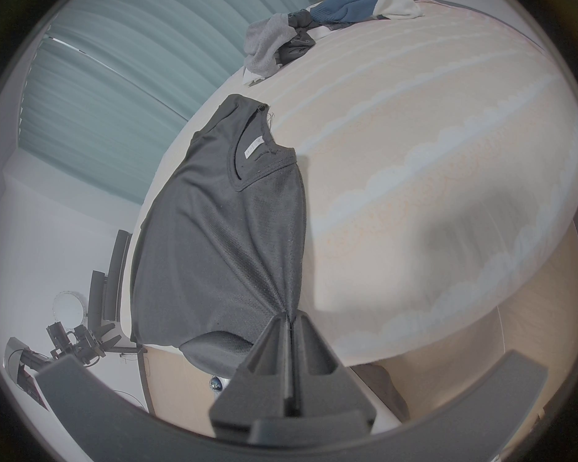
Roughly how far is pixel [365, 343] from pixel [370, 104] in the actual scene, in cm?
~17.5 centimeters
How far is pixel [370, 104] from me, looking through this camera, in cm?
It's about 10.5 centimeters away.
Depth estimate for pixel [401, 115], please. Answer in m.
Maybe 0.087 meters.
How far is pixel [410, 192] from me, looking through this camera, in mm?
74 millimeters.
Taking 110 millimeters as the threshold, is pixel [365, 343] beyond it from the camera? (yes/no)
no
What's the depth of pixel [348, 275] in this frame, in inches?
That's 3.2 inches.
